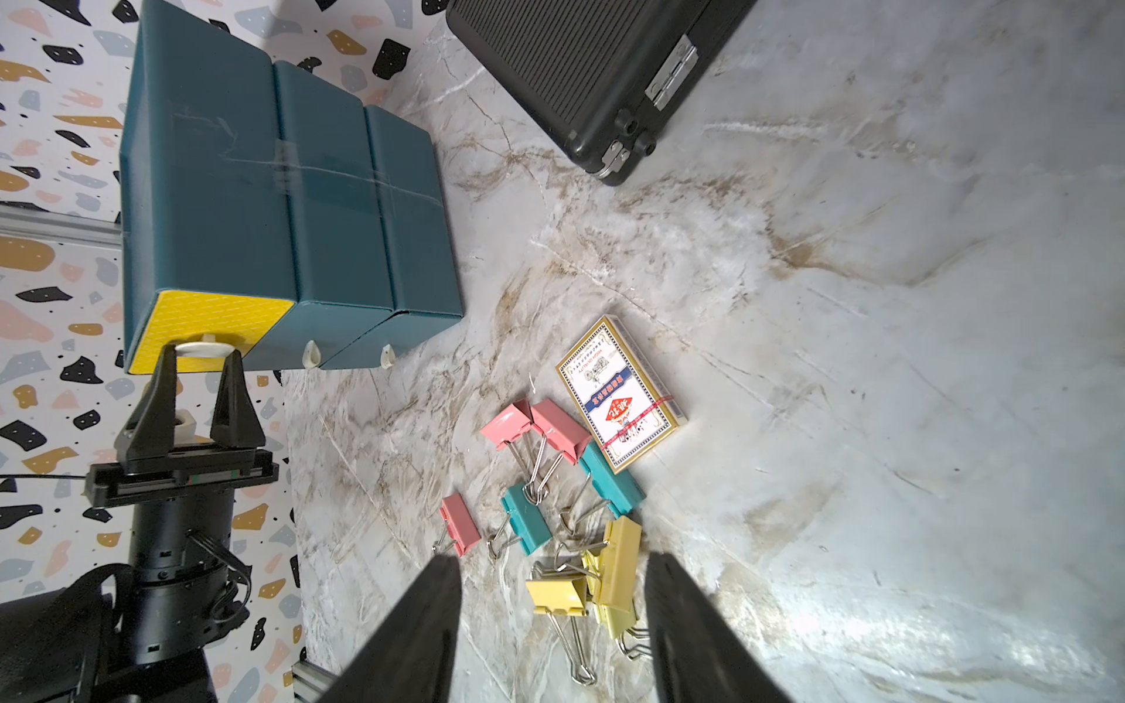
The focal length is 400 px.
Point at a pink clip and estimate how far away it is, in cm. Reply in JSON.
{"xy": [454, 514], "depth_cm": 39.2}
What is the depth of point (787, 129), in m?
0.23
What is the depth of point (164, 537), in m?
0.28
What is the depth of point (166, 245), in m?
0.24
